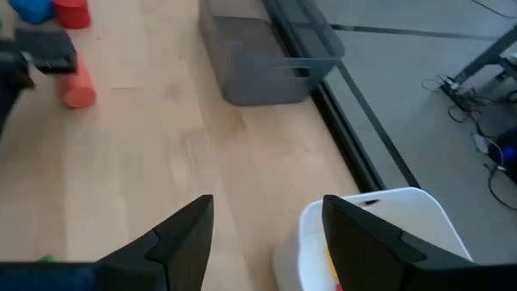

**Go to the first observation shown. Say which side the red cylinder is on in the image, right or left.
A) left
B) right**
A) left

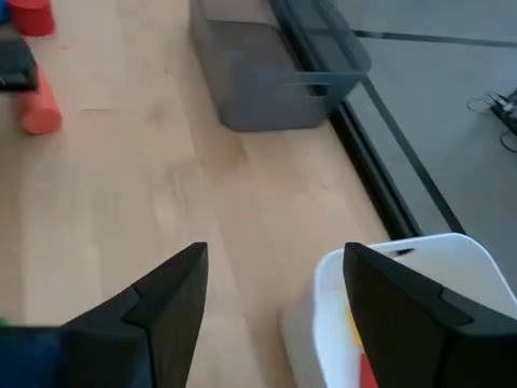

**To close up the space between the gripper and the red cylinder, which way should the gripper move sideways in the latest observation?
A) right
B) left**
B) left

